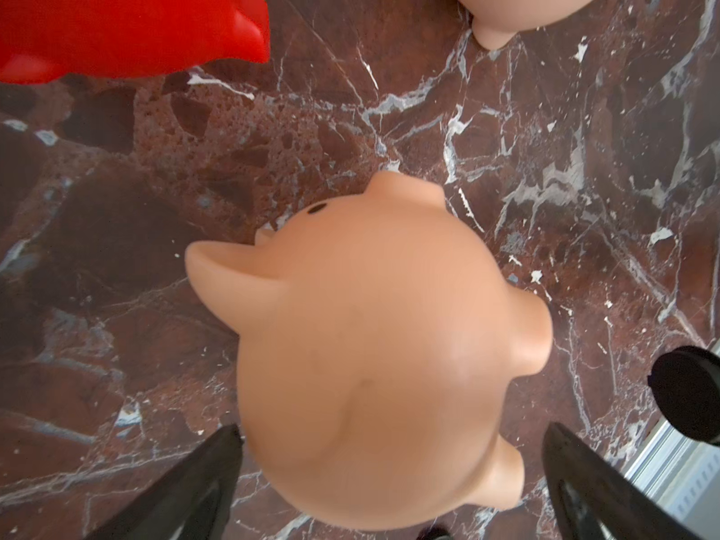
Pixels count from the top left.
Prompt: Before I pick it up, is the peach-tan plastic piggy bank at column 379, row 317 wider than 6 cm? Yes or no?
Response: yes

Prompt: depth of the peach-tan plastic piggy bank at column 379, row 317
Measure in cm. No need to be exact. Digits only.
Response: 8

